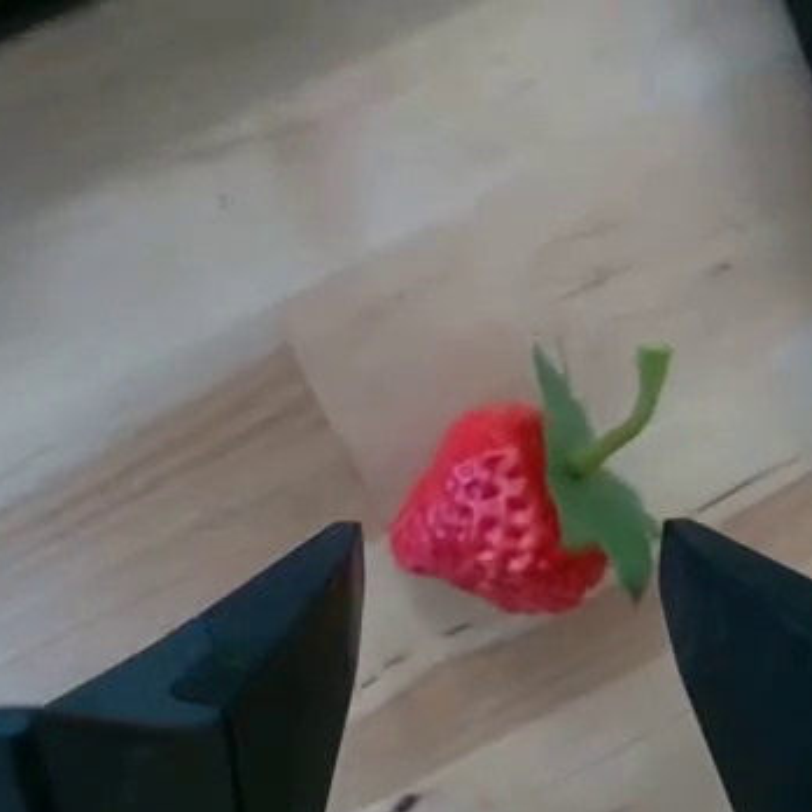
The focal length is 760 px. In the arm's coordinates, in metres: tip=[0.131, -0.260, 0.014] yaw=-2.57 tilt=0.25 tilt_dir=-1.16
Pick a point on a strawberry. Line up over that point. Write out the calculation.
Strawberry: at (516, 521)
Where the gripper would land: (513, 547)
Error right in the image ~ 0.000 m
Error up in the image ~ 0.004 m
Image right, in the arm's axes = (cos(yaw), sin(yaw)) = (cos(-2.57), sin(-2.57)) = (-0.841, -0.541)
Image up, in the arm's axes = (-sin(yaw), cos(yaw)) = (0.541, -0.841)
Move = error right * image right + error up * image up = 0.000 * (-0.841, -0.541) + 0.004 * (0.541, -0.841) = (0.002, -0.003) m
Target = tip + move = (0.131, -0.260) + (0.002, -0.003) = (0.133, -0.263) m
Distance to move = sqrt(0.002**2 + (-0.003)**2) = 0.004 m
Lined up already (within 0.02 m)? 0.004 < 0.02, so yes
